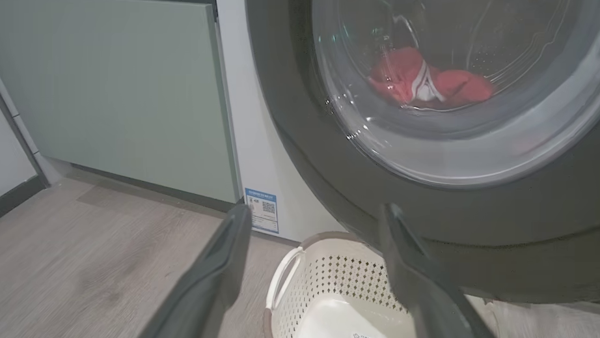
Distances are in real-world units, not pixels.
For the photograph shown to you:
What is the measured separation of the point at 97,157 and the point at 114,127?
145mm

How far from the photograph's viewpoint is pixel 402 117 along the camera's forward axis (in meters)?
0.493

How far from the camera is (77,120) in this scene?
0.765 m

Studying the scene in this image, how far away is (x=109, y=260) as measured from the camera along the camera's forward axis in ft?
2.369

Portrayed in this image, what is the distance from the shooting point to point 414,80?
49.9cm

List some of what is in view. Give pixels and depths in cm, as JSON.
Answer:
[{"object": "washer", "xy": [237, 111], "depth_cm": 57.0}, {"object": "basket", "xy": [325, 275], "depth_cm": 58.7}]

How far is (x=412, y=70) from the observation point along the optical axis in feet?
1.612

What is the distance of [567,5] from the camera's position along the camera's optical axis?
34.6 cm

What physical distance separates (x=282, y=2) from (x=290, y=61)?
70 mm

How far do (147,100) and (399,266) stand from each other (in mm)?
673

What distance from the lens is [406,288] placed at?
0.254 ft

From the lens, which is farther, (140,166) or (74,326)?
(140,166)

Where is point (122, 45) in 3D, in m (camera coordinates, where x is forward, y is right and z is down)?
(0.601, -0.313, -0.217)

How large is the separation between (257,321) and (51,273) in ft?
1.551

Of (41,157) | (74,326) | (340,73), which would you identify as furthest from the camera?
(41,157)

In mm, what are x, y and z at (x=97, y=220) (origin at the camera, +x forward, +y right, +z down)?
(834, -515, 132)

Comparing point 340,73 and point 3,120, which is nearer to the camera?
point 340,73

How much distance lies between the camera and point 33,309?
620 mm
